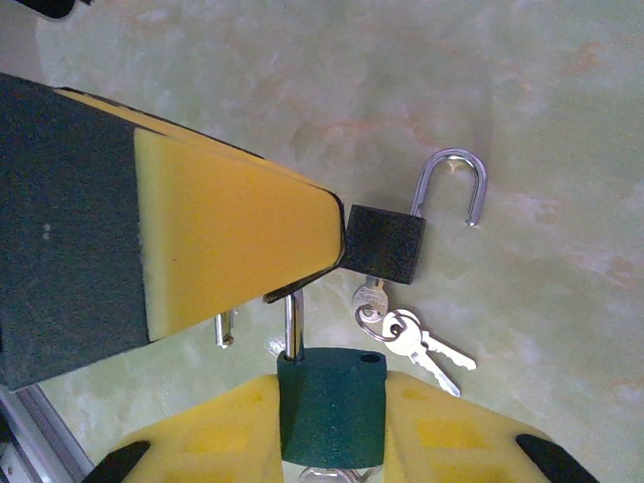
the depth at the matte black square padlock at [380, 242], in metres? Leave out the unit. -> 0.161
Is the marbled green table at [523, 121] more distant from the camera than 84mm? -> Yes.
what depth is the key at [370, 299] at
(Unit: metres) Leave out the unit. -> 0.169
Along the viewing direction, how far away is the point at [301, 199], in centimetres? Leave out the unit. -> 7.5
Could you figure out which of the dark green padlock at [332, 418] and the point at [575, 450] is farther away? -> point at [575, 450]
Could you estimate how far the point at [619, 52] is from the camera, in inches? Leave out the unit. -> 5.5
